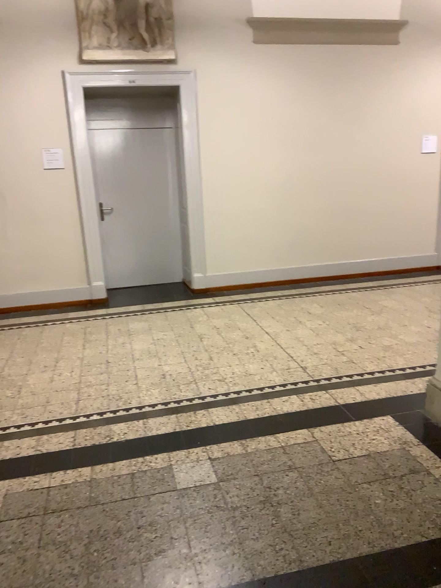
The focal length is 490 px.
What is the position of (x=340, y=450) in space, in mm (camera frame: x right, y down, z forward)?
(639, 863, 2590)

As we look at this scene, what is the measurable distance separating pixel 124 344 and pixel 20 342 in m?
1.01

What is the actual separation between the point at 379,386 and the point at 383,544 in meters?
1.47

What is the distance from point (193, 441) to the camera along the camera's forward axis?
274 centimetres

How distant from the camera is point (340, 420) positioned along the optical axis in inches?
114

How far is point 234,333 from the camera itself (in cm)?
447

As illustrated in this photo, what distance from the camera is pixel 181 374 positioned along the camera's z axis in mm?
3639

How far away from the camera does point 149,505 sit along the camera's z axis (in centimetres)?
222

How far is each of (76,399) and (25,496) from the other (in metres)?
1.02

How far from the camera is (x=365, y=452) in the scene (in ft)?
8.39

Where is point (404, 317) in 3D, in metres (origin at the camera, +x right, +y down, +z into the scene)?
(1.78, 0.28, 4.70)

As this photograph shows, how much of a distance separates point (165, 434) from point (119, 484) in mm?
491

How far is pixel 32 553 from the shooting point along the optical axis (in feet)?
6.51

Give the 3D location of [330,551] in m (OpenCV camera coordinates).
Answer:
(0.43, 1.03, 1.91)

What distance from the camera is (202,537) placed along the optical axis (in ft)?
6.59

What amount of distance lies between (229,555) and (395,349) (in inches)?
98.1

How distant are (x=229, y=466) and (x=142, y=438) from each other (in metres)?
0.58

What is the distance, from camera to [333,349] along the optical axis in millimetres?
3986
